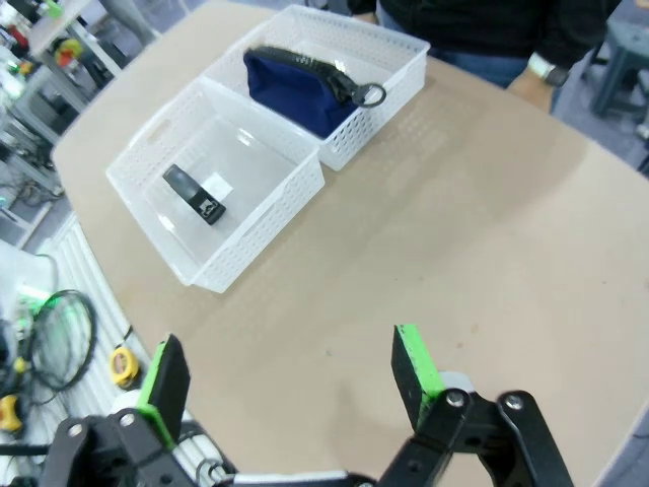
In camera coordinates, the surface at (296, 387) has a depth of 15 in.
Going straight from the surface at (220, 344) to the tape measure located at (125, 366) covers 8 in.
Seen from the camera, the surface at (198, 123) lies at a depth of 22 in.
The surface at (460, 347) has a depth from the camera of 14 in.
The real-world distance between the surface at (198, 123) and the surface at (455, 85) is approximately 16 in.
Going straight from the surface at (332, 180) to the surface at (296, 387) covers 10 in.
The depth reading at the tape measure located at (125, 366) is 20 in.
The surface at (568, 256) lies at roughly 13 in from the camera.
